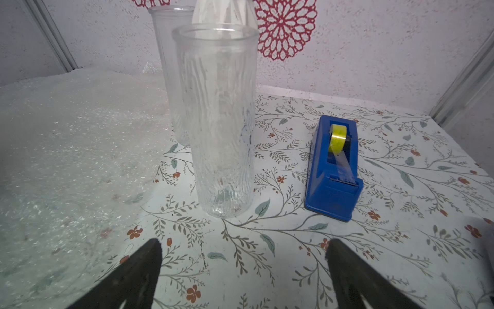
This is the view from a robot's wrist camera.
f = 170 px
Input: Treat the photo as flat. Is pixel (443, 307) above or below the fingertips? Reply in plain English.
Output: In the photo, pixel (443, 307) is below the fingertips.
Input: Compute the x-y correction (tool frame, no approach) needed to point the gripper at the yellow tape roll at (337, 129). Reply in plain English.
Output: 135mm to the right and 1mm up to line up with the yellow tape roll at (337, 129).
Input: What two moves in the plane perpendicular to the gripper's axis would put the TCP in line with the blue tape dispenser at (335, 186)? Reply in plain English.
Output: In the gripper frame, pointing the fingers straight at the blue tape dispenser at (335, 186) calls for a shift of 109mm to the right and 41mm down.
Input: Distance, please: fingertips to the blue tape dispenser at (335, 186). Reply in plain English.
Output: approx 159mm
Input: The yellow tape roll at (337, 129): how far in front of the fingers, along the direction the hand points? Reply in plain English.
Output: The yellow tape roll at (337, 129): 182mm.
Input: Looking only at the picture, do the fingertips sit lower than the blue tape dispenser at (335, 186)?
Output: Yes.
